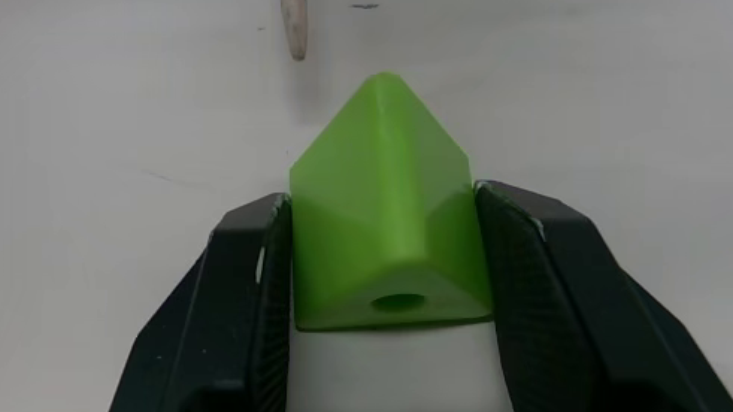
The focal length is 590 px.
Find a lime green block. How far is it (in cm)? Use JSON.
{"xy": [384, 211], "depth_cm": 7.8}
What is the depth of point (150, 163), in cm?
10.6
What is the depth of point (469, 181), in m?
0.099
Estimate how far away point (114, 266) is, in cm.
9.6
